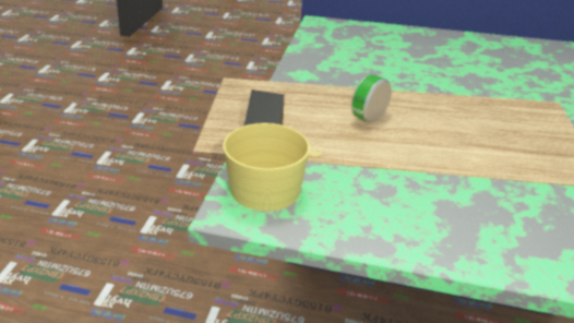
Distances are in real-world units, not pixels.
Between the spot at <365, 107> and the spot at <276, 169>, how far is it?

About 11.8 in

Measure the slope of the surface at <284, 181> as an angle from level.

About 83 deg

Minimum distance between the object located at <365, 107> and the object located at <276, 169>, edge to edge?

About 7.6 in

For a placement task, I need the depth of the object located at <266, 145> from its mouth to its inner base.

About 3.0 in

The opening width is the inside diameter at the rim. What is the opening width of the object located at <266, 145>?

About 4.9 in

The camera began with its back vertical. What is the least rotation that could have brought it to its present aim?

About 34 deg

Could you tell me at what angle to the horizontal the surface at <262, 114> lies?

About 50 deg

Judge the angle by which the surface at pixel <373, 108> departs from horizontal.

About 90 deg

